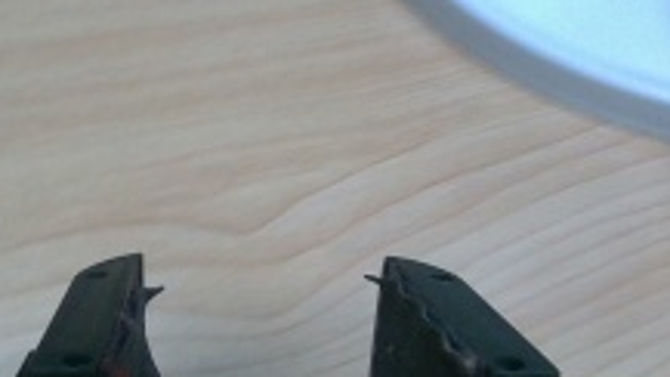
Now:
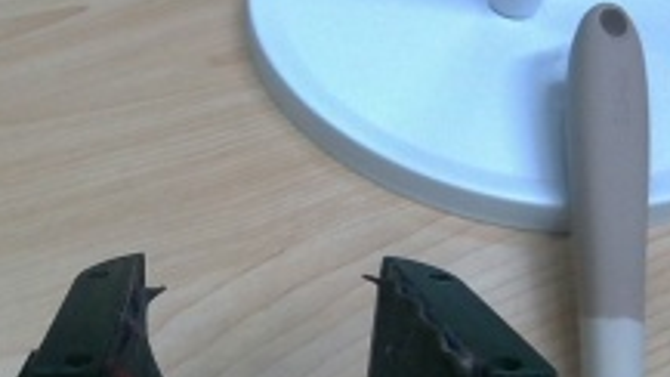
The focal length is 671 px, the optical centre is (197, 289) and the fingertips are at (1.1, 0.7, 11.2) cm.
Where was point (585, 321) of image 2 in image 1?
out of view
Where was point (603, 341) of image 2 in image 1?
out of view
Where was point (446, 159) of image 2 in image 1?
[608, 61]
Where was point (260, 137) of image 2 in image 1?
[388, 29]
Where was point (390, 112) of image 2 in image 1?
[543, 10]
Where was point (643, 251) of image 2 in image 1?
out of view
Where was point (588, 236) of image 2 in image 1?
out of view
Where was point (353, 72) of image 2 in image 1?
out of view
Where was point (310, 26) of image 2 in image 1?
out of view
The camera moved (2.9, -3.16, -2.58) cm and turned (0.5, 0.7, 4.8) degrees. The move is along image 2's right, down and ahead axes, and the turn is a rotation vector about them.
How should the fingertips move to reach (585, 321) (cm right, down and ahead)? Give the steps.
Match in image 1: out of view, so can't triangulate
Estimated depth ≈ 18.3 cm
Right of the camera = (x − centre x) × depth / focal length = (585 − 197) × 18.3 / 671 = 10.6 cm
Down from the camera = (y − centre y) × depth / focal length = (321 − 289) × 18.3 / 671 = 0.9 cm
Offset = (right, down, depth) − fingertips = (10.6, 0.9, 18.3) − (1.1, 0.7, 11.2) = (9.5, 0.2, 7.1) cm
Between the fingers? no
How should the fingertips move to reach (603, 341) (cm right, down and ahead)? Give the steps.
Match in image 1: out of view, so can't triangulate
Estimated depth ≈ 17.7 cm
Right of the camera = (x − centre x) × depth / focal length = (603 − 197) × 17.7 / 671 = 10.7 cm
Down from the camera = (y − centre y) × depth / focal length = (341 − 289) × 17.7 / 671 = 1.4 cm
Offset = (right, down, depth) − fingertips = (10.7, 1.4, 17.7) − (1.1, 0.7, 11.2) = (9.6, 0.7, 6.5) cm
Between the fingers? no
